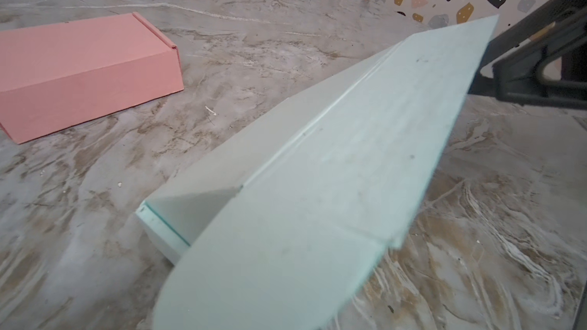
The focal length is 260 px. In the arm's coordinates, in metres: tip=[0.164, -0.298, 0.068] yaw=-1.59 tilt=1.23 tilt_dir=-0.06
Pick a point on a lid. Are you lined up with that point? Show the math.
Lid: pixel (23, 58)
Where the gripper would land, going straight down: (275, 324)
Error right in the image ≈ -0.209 m
Error up in the image ≈ 0.191 m
Image right, in the arm's axes = (cos(yaw), sin(yaw)) = (cos(-1.59), sin(-1.59)) = (-0.019, -1.000)
Image up, in the arm's axes = (-sin(yaw), cos(yaw)) = (1.000, -0.019)
Move = error right × image right + error up × image up = -0.209 × (-0.019, -1.000) + 0.191 × (1.000, -0.019) = (0.195, 0.205) m
Target = tip + move = (0.164, -0.298) + (0.195, 0.205) = (0.359, -0.093) m
Distance to move = √(0.195² + 0.205²) = 0.283 m
Lined up (within 0.02 m)? 0.283 ≥ 0.02, so no
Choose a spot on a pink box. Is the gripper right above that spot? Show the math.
Pink box: pixel (56, 75)
Where the gripper would land, going straight down: (275, 324)
Error right in the image ≈ -0.172 m
Error up in the image ≈ 0.171 m
Image right, in the arm's axes = (cos(yaw), sin(yaw)) = (cos(-1.59), sin(-1.59)) = (-0.019, -1.000)
Image up, in the arm's axes = (-sin(yaw), cos(yaw)) = (1.000, -0.019)
Move = error right × image right + error up × image up = -0.172 × (-0.019, -1.000) + 0.171 × (1.000, -0.019) = (0.174, 0.169) m
Target = tip + move = (0.164, -0.298) + (0.174, 0.169) = (0.338, -0.129) m
Distance to move = √(0.174² + 0.169²) = 0.243 m
Lined up (within 0.02 m)? 0.243 ≥ 0.02, so no
